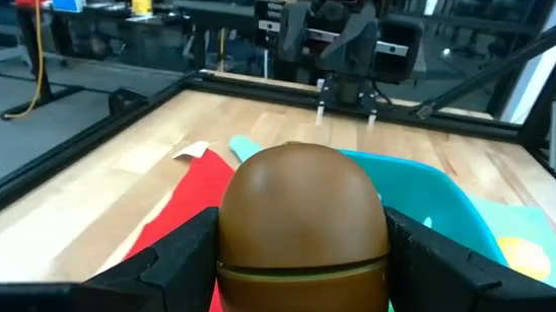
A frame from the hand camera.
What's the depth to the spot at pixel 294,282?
Approx. 76 mm
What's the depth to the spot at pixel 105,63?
Approx. 3615 mm
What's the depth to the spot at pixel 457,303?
Approx. 64 mm
